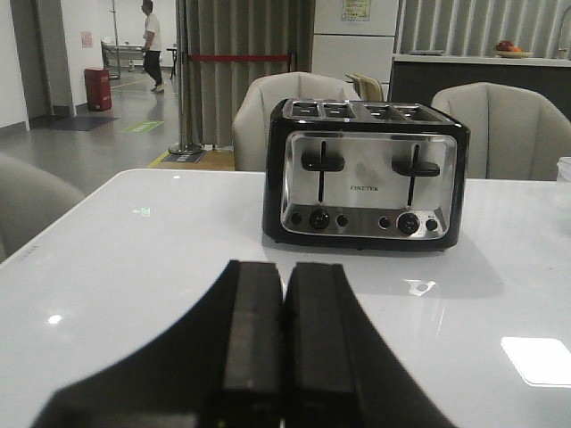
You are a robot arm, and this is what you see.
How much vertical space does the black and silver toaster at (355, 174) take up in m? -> 0.176
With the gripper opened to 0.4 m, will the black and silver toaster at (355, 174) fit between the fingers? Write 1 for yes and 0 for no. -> 1
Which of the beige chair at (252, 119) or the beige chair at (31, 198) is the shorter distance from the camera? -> beige chair at (31, 198)
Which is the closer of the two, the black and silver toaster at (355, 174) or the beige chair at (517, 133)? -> black and silver toaster
